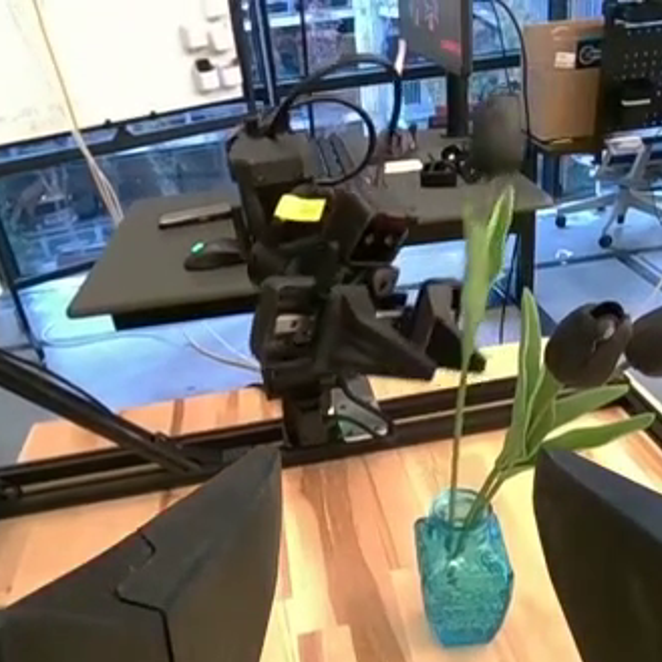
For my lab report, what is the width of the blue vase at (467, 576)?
I'd say 2.5 in.
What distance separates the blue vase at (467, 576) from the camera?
Roughly 18.5 in from the viewpoint.
